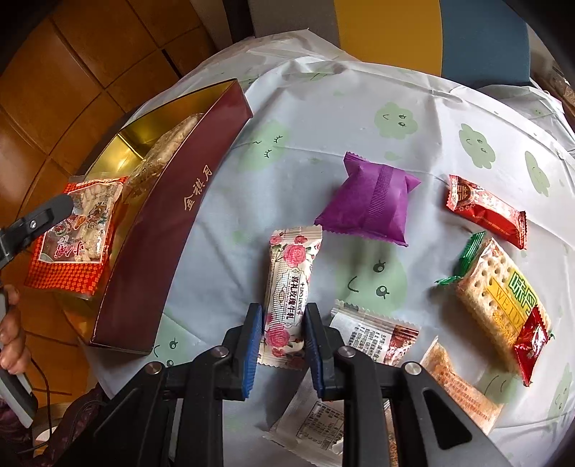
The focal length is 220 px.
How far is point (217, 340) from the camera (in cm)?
12.8
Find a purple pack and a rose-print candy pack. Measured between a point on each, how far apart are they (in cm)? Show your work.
Purple pack: at (368, 206), depth ≈ 11.4 cm
Rose-print candy pack: at (294, 248), depth ≈ 12.4 cm
Offset in the image plane ≈ 4.7 cm
Depth offset = 12.4 − 11.4 = 1.0 cm
Total distance = √(offset in the image plane² + depth offset²) = √(4.7² + 1.0²) = 4.8 cm
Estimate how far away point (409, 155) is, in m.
0.149
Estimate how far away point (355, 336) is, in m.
0.100
